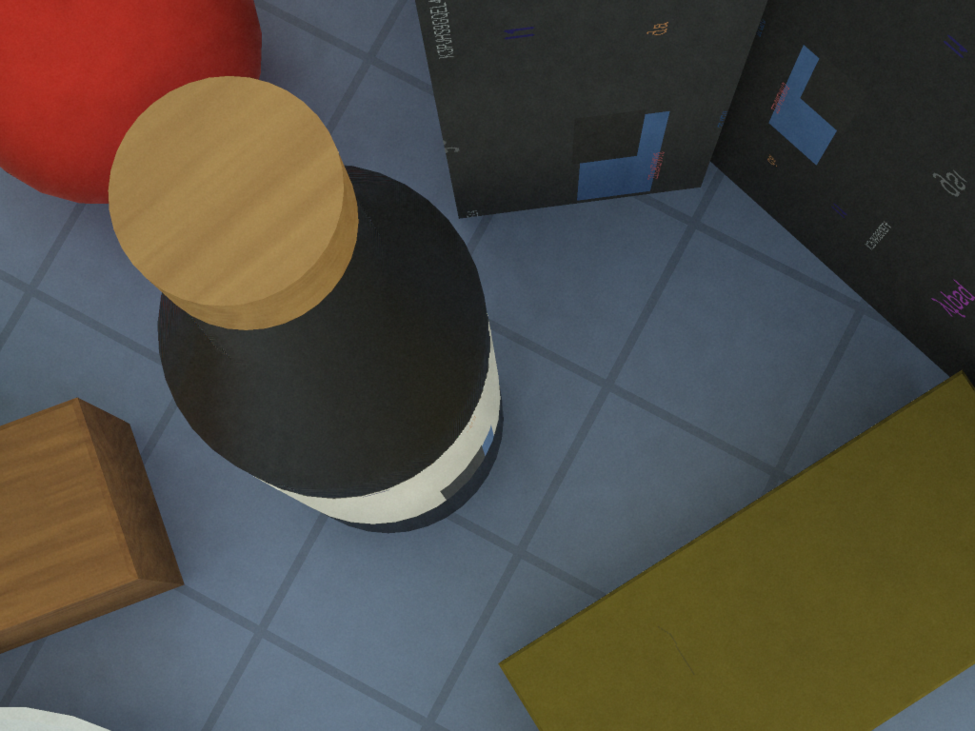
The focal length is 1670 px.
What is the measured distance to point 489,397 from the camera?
34.8 cm

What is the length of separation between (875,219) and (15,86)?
201 millimetres

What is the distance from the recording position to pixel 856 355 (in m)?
0.438

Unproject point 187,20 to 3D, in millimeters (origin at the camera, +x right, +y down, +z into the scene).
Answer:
(-70, -81, 391)

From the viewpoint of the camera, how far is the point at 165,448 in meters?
0.440

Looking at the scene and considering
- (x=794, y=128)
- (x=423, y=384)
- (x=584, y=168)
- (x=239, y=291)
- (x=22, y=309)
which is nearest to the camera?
(x=239, y=291)

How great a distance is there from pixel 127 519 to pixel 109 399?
5.7cm

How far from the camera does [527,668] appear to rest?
38.8 centimetres

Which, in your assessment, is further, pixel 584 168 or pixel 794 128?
pixel 584 168

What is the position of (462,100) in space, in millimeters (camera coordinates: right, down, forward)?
(-5, -55, 349)

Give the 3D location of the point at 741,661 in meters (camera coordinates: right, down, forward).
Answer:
(0.059, 0.068, 0.386)

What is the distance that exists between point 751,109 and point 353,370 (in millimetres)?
161

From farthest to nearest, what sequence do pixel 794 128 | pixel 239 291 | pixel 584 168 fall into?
pixel 584 168, pixel 794 128, pixel 239 291

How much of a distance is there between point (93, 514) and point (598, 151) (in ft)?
0.479

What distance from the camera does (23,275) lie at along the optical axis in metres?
0.449

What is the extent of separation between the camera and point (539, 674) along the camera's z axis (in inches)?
15.25

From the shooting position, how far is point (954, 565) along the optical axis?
0.388 meters

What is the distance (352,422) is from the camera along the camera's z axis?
0.914 ft

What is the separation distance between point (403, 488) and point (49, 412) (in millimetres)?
104

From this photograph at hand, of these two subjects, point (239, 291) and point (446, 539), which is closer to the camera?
point (239, 291)

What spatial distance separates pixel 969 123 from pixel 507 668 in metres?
0.164

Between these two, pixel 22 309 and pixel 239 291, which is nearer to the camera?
pixel 239 291

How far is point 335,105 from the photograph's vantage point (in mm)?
453
